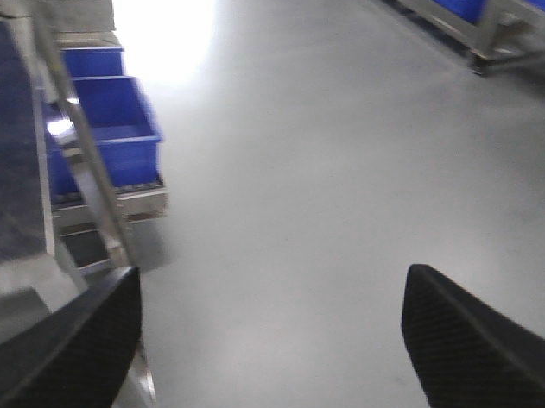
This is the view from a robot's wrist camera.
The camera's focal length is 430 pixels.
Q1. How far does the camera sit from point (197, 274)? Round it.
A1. That's 1.3 m.

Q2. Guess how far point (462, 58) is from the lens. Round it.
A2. The depth is 2.3 m.

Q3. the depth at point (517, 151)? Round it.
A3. About 1.8 m from the camera.

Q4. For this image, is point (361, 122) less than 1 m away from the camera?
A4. no

